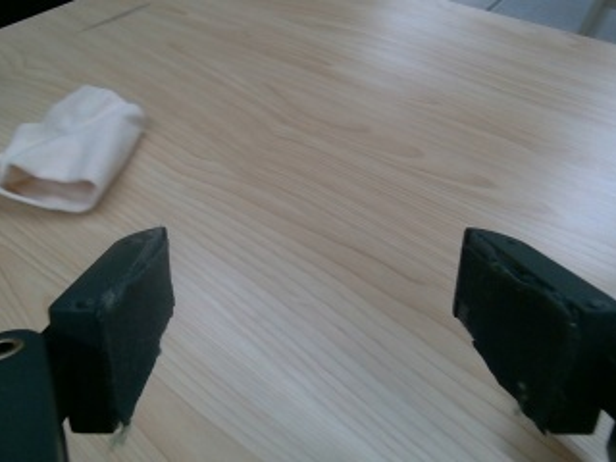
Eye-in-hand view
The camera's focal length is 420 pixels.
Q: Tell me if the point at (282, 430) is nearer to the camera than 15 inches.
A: Yep
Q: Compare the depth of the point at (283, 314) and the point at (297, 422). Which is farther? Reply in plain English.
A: The point at (283, 314) is deeper.
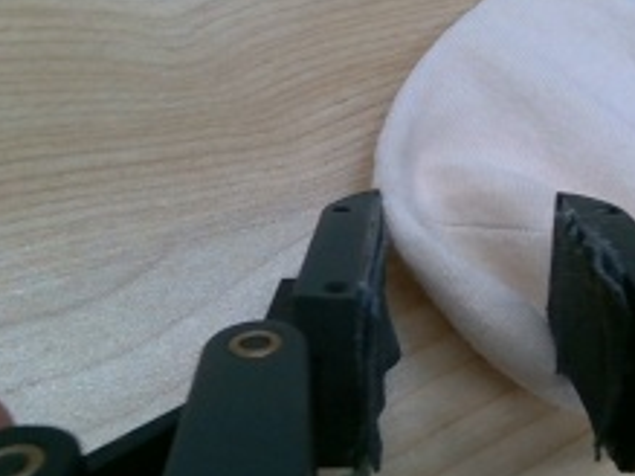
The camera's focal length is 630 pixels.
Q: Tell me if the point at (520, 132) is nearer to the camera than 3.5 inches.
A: Nope
